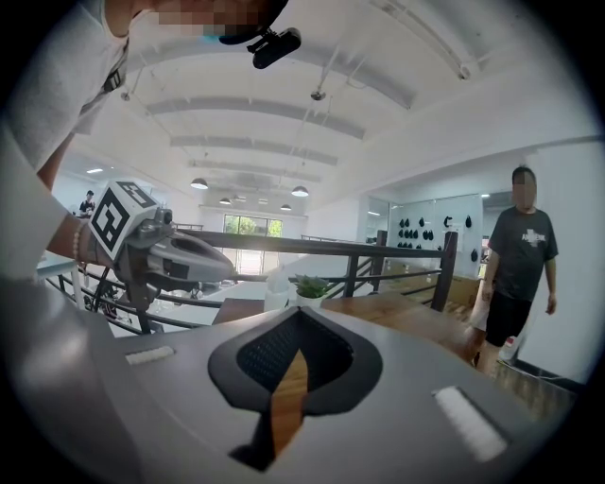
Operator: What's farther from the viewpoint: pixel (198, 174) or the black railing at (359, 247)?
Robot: pixel (198, 174)
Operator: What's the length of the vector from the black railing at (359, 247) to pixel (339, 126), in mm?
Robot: 3361 mm
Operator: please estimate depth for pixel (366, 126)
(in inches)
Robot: 106.3 in
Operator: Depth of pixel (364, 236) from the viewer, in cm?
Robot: 368.4 cm
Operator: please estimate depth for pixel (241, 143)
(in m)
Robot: 3.642 m
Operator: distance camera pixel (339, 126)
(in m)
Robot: 2.841 m
